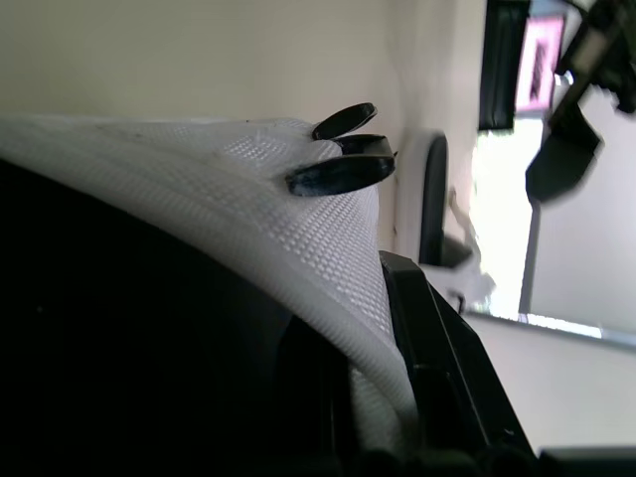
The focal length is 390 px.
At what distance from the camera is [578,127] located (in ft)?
0.767

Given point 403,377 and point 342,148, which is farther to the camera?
point 342,148

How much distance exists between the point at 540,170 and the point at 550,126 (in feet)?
0.089

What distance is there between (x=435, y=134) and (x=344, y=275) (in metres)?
0.321

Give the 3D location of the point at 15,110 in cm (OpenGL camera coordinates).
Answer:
(-6.6, 2.9, -8.3)

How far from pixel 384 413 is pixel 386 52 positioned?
10.80 inches

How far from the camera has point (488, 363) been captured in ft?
0.202

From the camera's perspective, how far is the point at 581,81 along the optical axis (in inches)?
8.55

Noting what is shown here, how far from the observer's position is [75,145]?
0.065 meters

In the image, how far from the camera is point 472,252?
1.265 ft

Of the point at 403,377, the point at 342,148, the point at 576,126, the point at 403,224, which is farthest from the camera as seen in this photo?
the point at 403,224

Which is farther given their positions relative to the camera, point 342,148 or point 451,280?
point 451,280

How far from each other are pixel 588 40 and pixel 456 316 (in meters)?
0.228

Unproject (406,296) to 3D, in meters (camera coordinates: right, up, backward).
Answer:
(0.015, -0.010, -0.069)

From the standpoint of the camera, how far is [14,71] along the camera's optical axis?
0.083 metres

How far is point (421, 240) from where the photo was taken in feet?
1.143

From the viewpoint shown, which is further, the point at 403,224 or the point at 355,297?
the point at 403,224

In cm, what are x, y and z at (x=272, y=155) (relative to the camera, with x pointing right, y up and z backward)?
(-0.9, 1.6, -7.3)

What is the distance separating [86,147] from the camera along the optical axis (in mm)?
65

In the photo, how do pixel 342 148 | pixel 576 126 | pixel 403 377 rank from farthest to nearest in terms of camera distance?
pixel 576 126, pixel 342 148, pixel 403 377

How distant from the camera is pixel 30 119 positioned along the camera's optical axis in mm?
76

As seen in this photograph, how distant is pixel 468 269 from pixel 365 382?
33.2 cm
